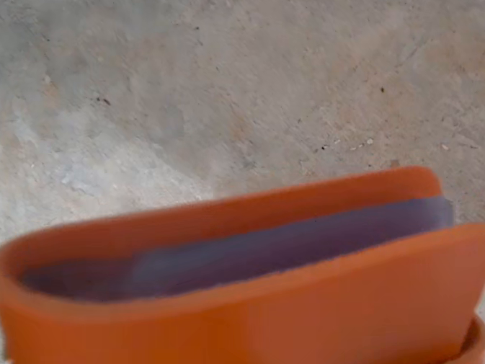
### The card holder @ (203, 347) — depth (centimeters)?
7 centimeters from the camera.

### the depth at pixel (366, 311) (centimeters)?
7 centimeters or so.

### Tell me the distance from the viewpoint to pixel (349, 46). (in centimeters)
Looks like 17 centimeters.

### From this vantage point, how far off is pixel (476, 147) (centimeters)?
About 14 centimeters.

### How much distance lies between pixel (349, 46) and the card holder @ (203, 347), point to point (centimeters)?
Straight line: 13 centimeters.

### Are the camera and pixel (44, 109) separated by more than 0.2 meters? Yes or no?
Yes

